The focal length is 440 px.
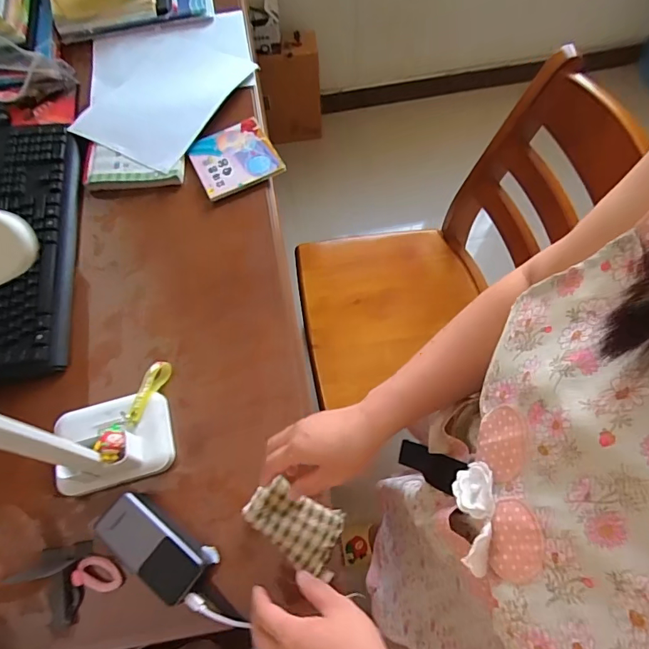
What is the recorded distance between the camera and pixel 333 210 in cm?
219.5

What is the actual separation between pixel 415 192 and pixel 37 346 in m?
2.00

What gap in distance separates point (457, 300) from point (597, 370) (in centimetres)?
78.8

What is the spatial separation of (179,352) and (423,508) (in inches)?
15.17

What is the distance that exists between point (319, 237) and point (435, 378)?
75.85 inches

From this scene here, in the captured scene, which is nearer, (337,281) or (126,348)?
(126,348)

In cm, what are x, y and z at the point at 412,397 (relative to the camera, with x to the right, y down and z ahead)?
(8.1, 6.7, 40.8)

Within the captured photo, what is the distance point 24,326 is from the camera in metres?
0.63

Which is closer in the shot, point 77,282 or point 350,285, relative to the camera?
point 77,282

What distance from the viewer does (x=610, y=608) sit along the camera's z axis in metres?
0.20

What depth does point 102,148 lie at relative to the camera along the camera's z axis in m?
0.78

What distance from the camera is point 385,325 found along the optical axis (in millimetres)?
988

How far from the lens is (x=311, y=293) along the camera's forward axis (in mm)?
1023

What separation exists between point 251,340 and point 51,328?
284 millimetres

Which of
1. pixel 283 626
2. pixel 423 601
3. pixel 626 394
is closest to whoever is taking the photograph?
pixel 626 394

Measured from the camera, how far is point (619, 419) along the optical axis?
8.13 inches

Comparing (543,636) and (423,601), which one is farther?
(423,601)

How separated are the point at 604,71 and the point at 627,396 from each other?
80.64 inches

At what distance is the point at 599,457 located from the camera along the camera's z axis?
21.2cm

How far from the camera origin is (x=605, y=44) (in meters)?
1.64

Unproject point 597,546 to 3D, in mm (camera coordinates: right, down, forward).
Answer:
(128, 105, 207)

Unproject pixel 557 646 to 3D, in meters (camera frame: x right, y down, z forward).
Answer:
(0.115, 0.159, 0.217)

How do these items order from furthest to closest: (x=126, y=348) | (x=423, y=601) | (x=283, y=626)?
(x=126, y=348) > (x=423, y=601) > (x=283, y=626)
